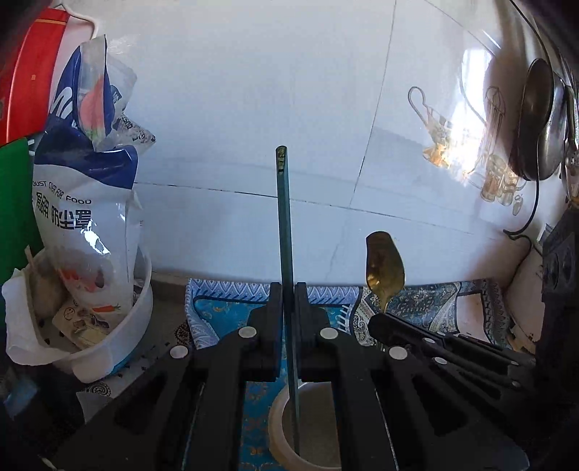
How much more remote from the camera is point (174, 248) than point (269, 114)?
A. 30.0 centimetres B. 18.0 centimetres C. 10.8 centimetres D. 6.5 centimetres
D
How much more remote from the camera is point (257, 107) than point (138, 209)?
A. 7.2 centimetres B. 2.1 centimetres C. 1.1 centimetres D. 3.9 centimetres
D
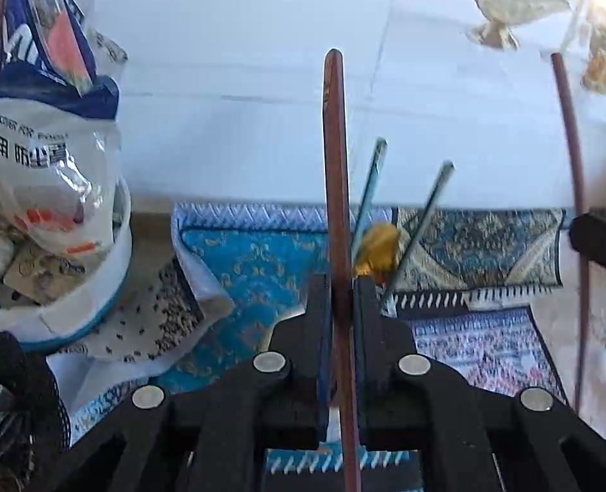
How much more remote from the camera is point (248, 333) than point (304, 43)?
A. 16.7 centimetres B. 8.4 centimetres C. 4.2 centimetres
B
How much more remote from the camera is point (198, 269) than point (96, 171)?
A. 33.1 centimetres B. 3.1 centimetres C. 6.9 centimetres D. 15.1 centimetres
C
